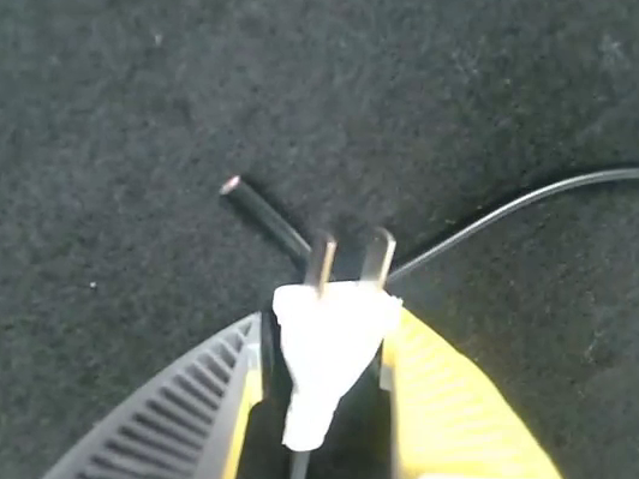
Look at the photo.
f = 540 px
**Which one is closer to the lens, the spot at pixel (148, 474) or the spot at pixel (455, 197), in this image?**
spot at pixel (148, 474)

**How far off is the spot at pixel (89, 137) from the spot at pixel (414, 114)? In centimetres, please. Number only.**
6.2

**Give an estimate of the distance between the spot at pixel (497, 414) and the spot at pixel (148, 474). In centimetres, please. Number only.**
5.7

**Find how much deeper the spot at pixel (366, 283) is than the spot at pixel (103, 48) in this image. In centimetres, please. Number only.**
2.2

**Tell me how far into the scene the spot at pixel (89, 137) sits, measured from the camera. In centimetres, please. Number only.**
9.9

**how far apart the spot at pixel (366, 283) and the spot at pixel (455, 197)
In centimetres, please. Number only.**
2.6

**From where this photo was taken, how far away is the spot at pixel (414, 114)? In centimetres, please. Number only.**
11.1

**The spot at pixel (497, 414) is how far from the camera? In centimetres, please. Number only.**
9.3

